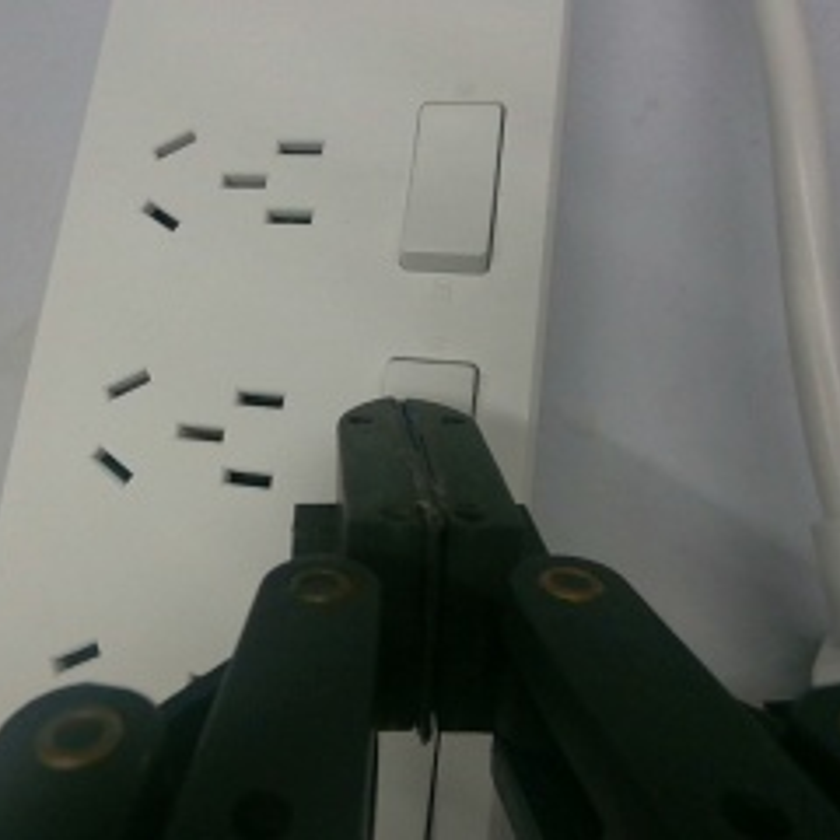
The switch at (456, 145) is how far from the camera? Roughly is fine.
12 cm
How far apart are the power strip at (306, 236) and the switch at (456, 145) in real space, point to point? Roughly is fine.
3 cm
